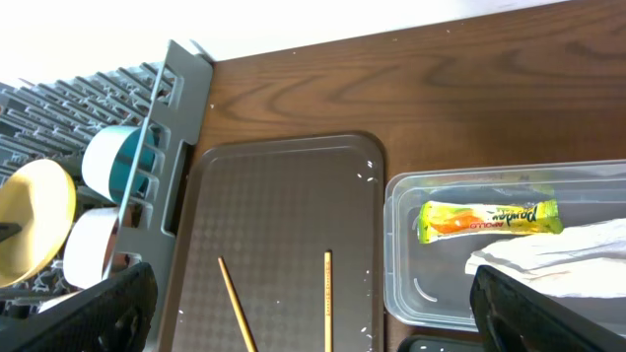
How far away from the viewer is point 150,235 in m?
0.443

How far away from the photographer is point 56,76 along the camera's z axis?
664mm

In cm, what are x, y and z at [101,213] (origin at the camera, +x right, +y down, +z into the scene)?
(-28.1, 5.0, 41.8)

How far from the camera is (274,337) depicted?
0.388 metres

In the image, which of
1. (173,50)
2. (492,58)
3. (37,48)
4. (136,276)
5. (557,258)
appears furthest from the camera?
(37,48)

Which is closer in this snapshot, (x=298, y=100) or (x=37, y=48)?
(x=298, y=100)

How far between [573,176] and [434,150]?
14.2 cm

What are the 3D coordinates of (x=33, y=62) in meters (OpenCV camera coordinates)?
(-0.559, -0.226, 0.626)

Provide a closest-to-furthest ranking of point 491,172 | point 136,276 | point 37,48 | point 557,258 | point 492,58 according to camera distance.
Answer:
point 136,276
point 557,258
point 491,172
point 492,58
point 37,48

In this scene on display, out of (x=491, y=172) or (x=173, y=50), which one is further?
(x=173, y=50)

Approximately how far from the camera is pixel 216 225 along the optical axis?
46.7cm

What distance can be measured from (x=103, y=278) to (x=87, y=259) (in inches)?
1.17

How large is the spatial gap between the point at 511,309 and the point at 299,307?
34.4 cm

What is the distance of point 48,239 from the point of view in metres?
0.422

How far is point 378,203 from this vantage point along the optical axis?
399 mm

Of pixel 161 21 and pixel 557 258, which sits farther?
pixel 161 21

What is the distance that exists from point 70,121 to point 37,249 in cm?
31.0

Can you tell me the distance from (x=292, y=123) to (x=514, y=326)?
1.412 ft

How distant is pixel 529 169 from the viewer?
353mm

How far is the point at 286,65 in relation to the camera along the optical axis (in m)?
0.525

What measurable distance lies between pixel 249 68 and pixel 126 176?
0.265 m

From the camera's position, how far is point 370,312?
0.362 m

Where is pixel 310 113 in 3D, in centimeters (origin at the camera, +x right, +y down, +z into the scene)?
(-0.4, -9.3, 47.9)
